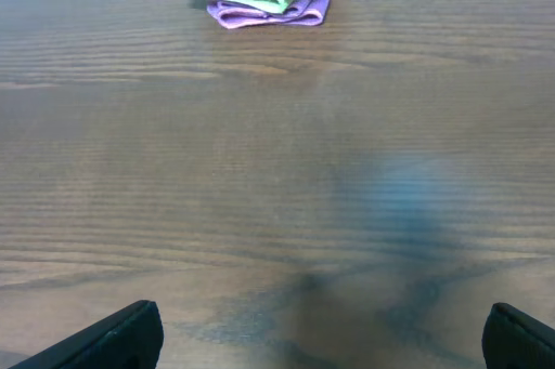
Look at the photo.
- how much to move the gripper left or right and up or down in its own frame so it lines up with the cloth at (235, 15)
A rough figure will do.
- It's 8 centimeters to the left and 8 centimeters up in the gripper's frame.
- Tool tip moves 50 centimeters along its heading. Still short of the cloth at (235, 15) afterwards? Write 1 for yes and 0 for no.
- 0
